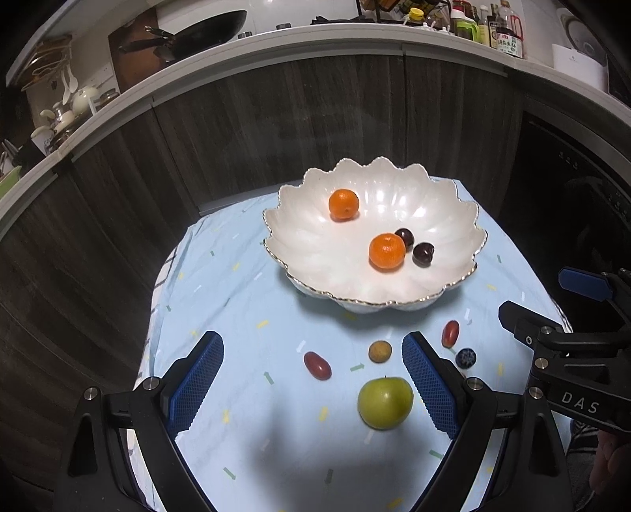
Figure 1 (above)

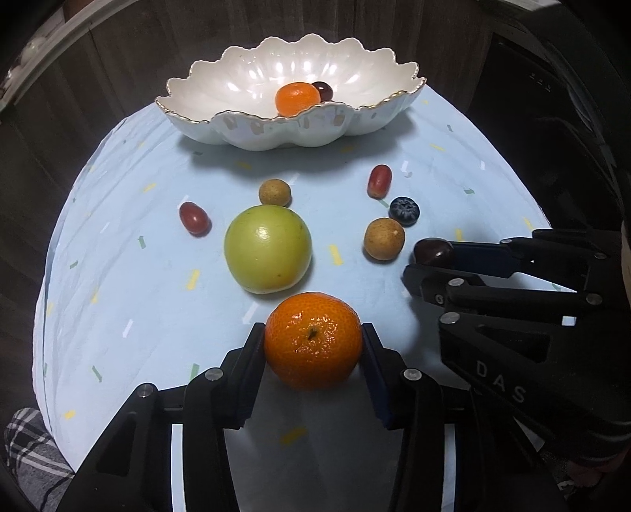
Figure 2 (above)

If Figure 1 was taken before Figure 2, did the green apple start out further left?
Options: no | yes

no

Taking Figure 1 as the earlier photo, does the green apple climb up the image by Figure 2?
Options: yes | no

yes

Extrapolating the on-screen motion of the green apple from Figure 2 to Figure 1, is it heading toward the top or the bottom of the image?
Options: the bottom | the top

the bottom

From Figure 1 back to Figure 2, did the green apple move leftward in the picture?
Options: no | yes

yes

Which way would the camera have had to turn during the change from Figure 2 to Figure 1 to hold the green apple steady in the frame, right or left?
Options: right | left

right

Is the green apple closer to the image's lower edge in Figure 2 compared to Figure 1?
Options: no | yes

no

